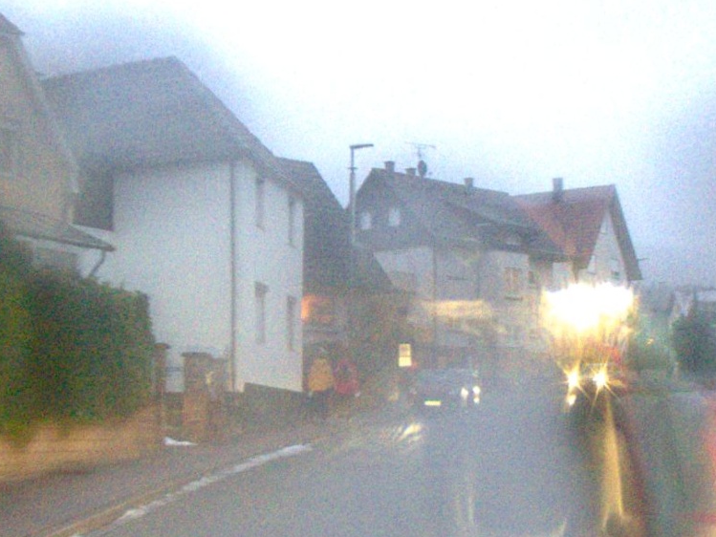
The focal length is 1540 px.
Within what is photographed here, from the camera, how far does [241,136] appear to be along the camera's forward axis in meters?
34.9

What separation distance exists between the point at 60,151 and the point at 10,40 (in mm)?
2604

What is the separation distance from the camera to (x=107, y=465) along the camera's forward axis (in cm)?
2105

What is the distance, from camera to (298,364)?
39.5 meters

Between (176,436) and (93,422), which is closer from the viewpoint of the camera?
(93,422)

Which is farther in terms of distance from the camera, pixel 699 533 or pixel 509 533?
pixel 509 533

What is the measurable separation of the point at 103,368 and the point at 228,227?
13716mm

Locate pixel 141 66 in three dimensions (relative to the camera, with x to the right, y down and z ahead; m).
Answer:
(-5.61, -4.96, 39.91)

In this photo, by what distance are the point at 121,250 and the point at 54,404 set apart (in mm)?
16783

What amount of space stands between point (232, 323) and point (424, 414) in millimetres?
16109

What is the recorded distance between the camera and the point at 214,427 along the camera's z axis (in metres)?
30.2

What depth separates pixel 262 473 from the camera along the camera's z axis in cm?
2253

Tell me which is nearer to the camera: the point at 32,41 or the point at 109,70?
the point at 32,41

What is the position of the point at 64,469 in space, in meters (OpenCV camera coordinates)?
(-3.77, 2.46, 19.56)

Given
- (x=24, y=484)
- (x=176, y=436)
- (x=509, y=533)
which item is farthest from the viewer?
(x=176, y=436)

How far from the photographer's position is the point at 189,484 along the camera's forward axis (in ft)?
63.5

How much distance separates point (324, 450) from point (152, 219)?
8288 millimetres

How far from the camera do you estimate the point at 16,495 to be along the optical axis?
52.0 ft

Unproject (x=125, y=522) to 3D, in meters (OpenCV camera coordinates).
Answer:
(-2.32, 2.41, 15.20)

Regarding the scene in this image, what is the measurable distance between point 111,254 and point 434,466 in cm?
1377

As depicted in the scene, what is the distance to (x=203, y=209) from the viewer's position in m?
34.9

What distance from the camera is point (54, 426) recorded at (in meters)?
19.7

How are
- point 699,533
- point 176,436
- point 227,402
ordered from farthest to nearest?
1. point 227,402
2. point 176,436
3. point 699,533
